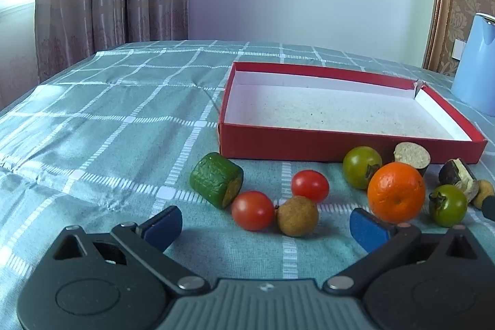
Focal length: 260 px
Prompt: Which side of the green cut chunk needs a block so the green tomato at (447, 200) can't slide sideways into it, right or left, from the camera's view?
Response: right

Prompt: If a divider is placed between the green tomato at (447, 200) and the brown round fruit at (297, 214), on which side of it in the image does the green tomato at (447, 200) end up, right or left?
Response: right

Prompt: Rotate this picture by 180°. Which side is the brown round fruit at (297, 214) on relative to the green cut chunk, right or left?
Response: left

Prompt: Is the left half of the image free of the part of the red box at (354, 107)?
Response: yes

